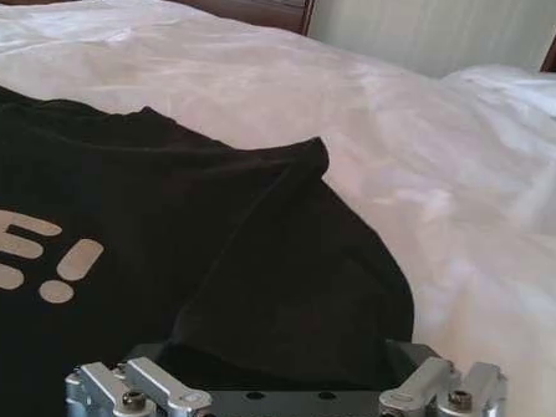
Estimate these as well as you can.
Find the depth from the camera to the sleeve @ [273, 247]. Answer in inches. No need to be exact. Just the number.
11
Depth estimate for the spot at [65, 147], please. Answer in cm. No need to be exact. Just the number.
31
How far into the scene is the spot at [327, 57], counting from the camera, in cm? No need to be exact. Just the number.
109
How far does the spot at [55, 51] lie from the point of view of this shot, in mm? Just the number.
511
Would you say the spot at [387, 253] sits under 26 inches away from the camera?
Yes
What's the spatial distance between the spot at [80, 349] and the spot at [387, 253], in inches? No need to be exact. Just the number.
7
